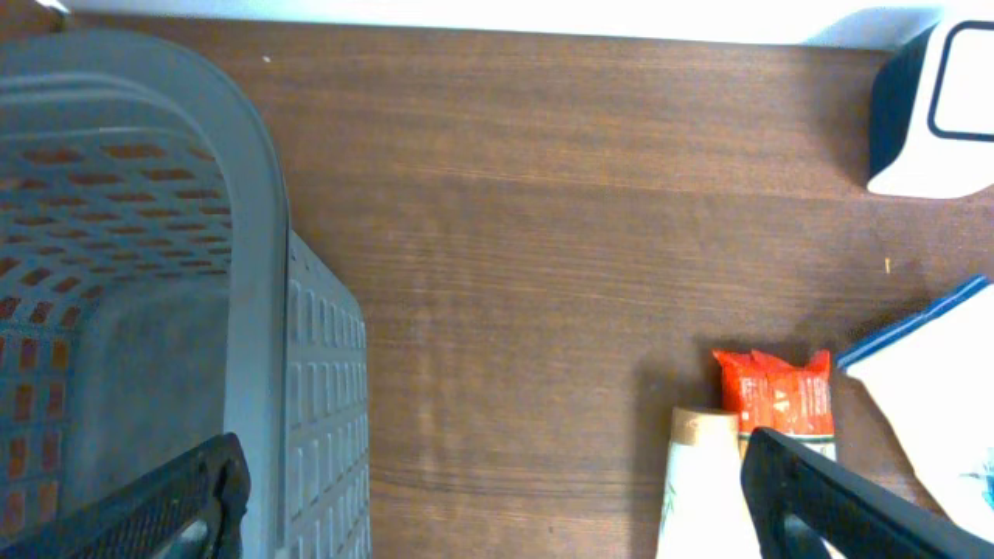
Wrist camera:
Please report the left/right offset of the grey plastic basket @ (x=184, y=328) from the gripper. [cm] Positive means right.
-27.1

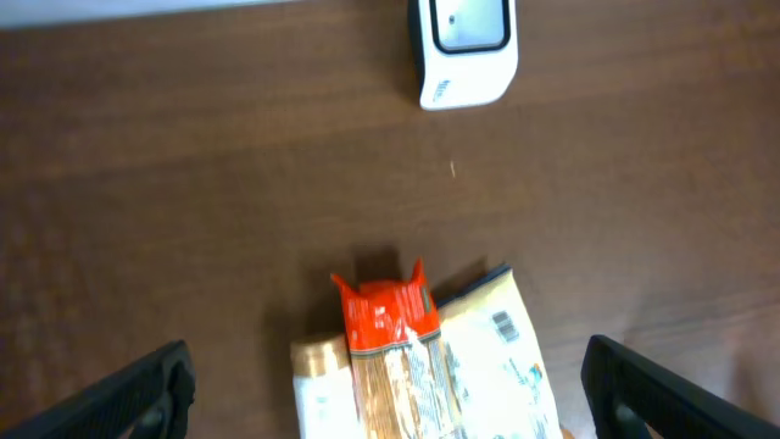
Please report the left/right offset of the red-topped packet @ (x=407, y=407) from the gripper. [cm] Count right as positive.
1.4

